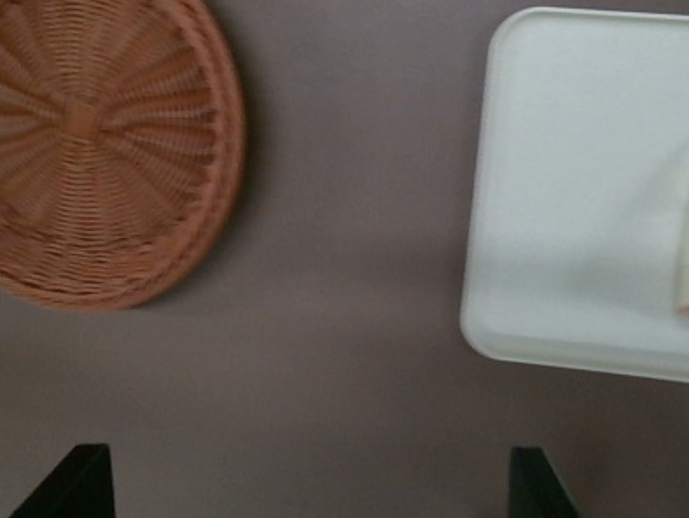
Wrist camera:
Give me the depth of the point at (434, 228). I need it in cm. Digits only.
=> 52.8
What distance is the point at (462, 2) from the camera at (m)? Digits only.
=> 0.485
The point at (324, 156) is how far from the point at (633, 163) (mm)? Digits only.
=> 232
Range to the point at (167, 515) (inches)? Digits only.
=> 25.2
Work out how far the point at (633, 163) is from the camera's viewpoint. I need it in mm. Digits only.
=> 486
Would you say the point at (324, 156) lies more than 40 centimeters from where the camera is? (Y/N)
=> Y
